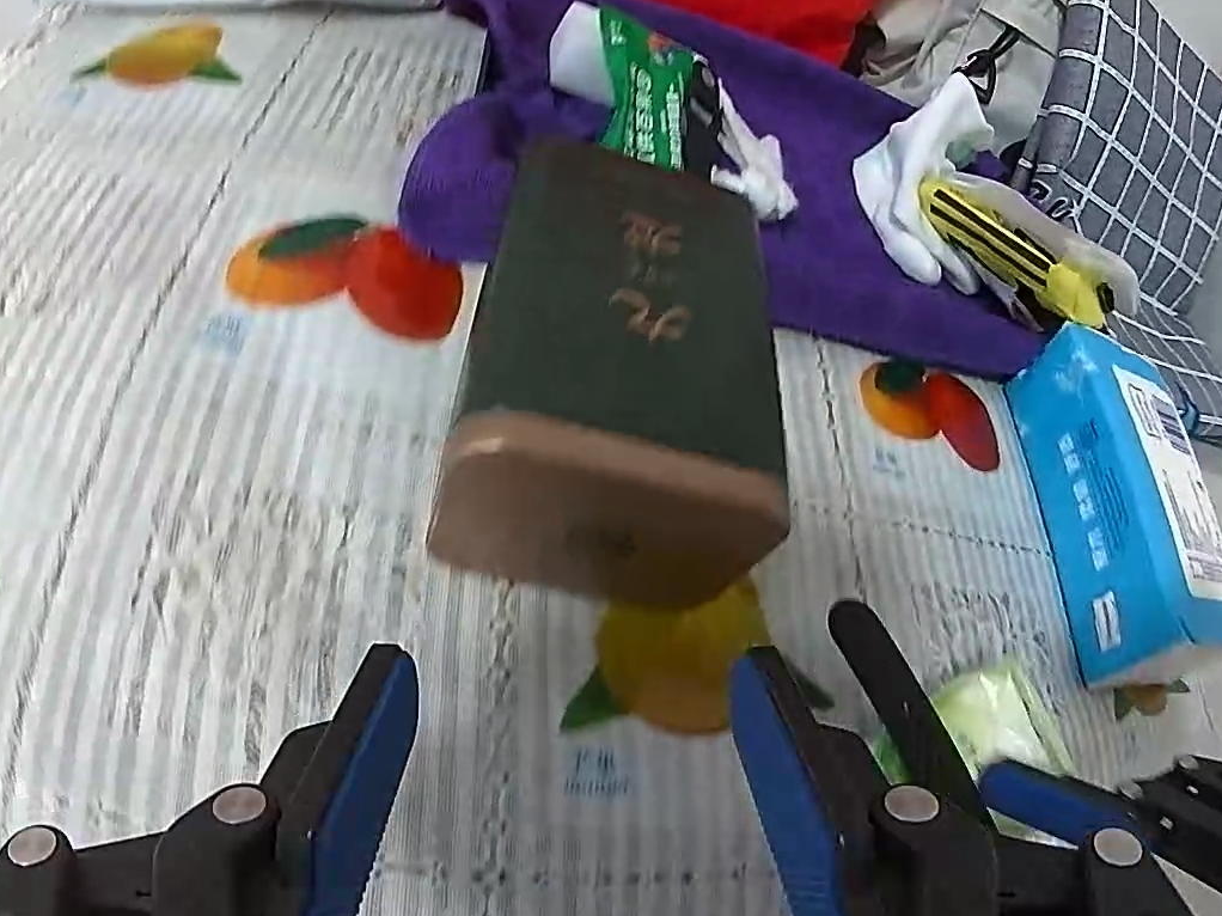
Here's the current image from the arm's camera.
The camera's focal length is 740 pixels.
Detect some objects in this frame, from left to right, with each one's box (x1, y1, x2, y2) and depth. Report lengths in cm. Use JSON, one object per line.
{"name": "dark green box", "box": [428, 139, 789, 607], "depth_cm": 15.8}
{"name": "green plastic packet", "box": [598, 6, 699, 171], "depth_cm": 29.7}
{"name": "white glove", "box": [853, 74, 992, 294], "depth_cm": 35.3}

